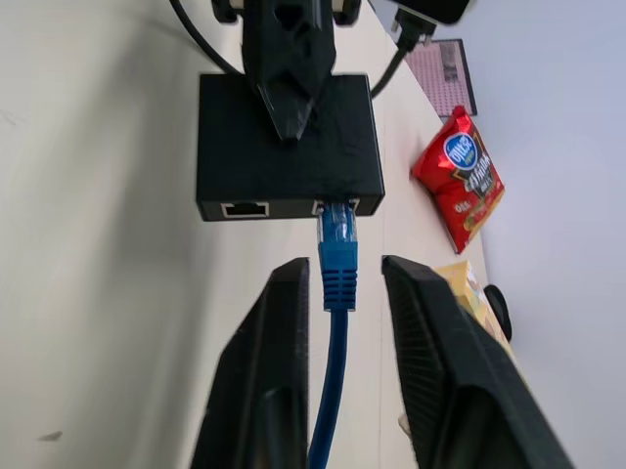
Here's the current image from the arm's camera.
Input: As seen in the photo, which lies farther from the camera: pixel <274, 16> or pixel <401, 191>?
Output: pixel <401, 191>
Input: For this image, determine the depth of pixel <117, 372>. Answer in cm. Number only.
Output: 16.7
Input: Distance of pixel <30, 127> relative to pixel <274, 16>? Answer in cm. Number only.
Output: 11.8
